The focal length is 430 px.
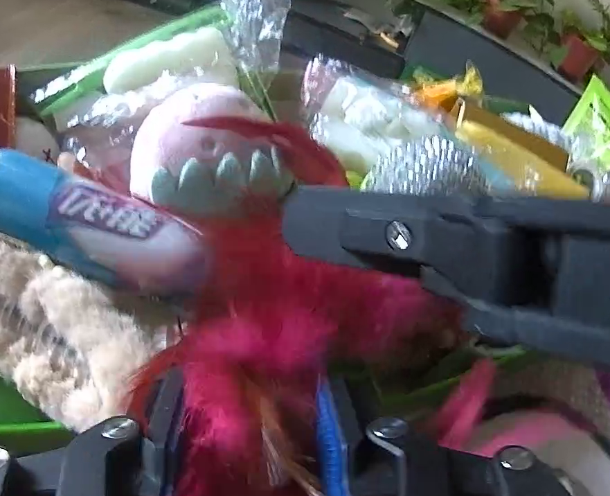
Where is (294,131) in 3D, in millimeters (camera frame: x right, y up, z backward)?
(-4, 46, -165)

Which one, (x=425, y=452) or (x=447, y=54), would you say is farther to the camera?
(x=447, y=54)

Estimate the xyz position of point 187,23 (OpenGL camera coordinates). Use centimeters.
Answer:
(-6.2, 12.4, -20.6)

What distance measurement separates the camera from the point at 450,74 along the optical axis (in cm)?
118.3

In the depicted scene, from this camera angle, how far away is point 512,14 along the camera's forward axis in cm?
97.5

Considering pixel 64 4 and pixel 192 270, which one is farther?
pixel 64 4

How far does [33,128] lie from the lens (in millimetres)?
184

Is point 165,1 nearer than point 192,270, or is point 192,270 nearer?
point 192,270

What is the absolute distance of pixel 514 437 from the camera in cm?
22.1

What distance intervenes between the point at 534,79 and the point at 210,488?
53.42 inches

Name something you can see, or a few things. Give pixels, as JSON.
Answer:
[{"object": "bright pink feather toy", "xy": [261, 319]}]

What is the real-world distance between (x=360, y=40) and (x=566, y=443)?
126.8 centimetres

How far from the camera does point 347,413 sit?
87mm

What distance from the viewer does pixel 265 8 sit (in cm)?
19.7

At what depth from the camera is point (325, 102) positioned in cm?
21.9

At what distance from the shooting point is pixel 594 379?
265 mm

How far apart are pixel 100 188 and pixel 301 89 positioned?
13.8cm

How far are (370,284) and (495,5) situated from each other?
1.205 meters
